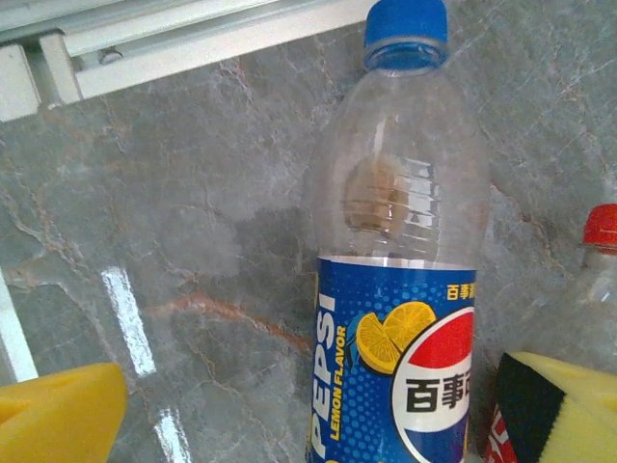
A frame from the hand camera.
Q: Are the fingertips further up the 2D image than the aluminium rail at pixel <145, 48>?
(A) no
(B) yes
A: A
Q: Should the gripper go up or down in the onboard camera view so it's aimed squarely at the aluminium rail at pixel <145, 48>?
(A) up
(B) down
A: A
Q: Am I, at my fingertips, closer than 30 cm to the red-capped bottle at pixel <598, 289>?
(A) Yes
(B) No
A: A
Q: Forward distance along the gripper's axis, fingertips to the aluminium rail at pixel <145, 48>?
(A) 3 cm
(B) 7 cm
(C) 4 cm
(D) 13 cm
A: D
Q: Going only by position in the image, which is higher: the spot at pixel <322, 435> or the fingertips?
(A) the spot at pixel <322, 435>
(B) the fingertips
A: B
